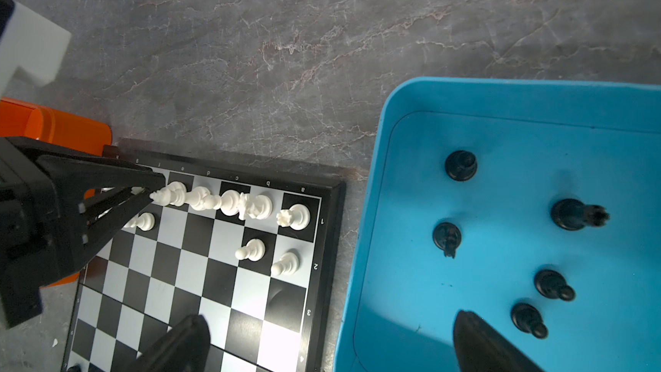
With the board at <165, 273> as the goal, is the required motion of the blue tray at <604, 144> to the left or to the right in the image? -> left
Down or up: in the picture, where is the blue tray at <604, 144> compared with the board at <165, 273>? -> up
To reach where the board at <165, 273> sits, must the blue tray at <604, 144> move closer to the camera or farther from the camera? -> farther
